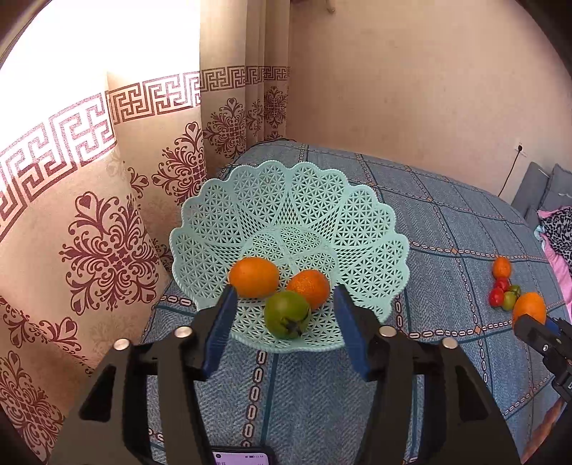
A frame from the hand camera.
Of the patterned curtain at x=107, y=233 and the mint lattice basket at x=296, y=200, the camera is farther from the mint lattice basket.
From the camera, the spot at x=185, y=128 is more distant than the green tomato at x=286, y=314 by 10 centimeters.
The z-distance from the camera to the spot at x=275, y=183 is 27 centimeters.
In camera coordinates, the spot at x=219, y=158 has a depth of 46 centimeters.
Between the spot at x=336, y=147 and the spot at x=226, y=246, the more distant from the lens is the spot at x=336, y=147.
